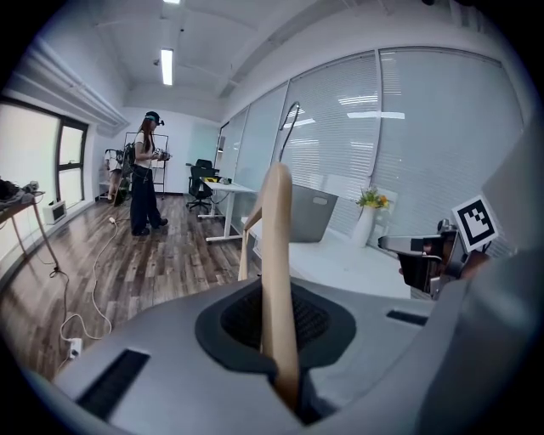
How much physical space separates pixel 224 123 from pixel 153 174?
2.49 m

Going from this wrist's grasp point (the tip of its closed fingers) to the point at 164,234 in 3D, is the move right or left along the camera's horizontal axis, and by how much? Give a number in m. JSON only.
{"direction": "left", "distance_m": 1.562}

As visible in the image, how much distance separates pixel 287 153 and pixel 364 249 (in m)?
1.16

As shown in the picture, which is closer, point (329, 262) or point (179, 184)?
point (329, 262)

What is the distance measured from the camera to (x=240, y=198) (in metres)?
2.18

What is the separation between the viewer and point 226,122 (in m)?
3.07

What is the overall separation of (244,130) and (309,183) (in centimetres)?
190.3

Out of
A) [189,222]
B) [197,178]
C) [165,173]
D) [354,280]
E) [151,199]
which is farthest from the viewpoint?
[165,173]

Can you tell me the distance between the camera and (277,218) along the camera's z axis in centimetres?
9.1

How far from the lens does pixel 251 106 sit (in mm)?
2044

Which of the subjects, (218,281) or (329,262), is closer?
(329,262)

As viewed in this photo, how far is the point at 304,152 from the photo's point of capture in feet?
3.73

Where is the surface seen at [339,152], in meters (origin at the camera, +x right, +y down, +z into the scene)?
(0.533, -0.489, 0.873)

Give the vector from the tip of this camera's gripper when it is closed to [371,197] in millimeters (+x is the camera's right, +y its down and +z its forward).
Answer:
(546, -151, 488)

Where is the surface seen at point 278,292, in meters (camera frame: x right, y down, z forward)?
(0.004, 0.047, 0.071)

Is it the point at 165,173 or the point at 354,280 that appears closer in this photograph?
the point at 354,280

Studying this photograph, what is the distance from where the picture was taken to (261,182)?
166.2cm

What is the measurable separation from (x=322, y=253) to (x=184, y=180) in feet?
13.96

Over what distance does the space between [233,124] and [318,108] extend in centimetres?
247.2

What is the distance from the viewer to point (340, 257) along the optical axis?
49.7 cm

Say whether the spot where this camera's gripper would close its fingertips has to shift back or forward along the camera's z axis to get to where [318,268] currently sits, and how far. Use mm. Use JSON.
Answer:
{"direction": "forward", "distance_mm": 285}

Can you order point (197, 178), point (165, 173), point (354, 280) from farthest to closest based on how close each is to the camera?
point (165, 173) → point (197, 178) → point (354, 280)

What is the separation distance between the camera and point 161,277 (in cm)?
92.6

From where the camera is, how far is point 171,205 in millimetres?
2681

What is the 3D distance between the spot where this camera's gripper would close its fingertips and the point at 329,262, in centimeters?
40.6

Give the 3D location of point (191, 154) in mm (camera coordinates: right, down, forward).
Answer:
(-2390, -1847, 3312)

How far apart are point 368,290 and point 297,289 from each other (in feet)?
1.34
